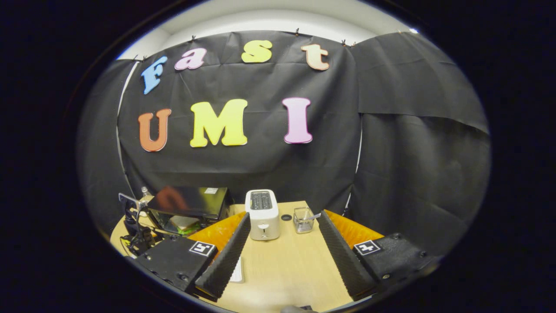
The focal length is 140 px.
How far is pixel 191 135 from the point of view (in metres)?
0.712

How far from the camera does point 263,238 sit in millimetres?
465

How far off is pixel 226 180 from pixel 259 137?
0.352 meters

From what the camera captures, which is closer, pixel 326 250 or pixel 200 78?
pixel 326 250

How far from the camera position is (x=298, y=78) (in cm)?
72.7

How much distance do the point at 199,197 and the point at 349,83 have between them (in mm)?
1155

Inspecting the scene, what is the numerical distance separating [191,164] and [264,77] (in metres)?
0.757

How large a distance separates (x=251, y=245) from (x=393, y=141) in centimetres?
88.4

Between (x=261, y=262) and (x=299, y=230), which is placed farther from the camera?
(x=299, y=230)

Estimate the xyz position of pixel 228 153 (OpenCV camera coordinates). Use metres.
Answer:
(-0.299, -0.039, 0.768)

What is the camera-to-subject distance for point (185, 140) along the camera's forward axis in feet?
2.323

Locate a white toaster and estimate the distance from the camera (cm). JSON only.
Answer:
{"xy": [262, 212], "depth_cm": 45.3}

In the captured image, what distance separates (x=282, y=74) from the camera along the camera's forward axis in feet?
2.343

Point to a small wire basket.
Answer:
(303, 219)

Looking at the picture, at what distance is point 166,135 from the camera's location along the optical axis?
2.194 feet

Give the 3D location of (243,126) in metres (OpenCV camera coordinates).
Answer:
(-0.211, -0.213, 0.758)

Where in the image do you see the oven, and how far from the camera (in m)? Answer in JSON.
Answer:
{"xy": [191, 201], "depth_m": 0.430}

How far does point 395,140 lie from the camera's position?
553 mm

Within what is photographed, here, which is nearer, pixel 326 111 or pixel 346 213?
pixel 326 111

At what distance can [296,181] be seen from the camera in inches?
33.32
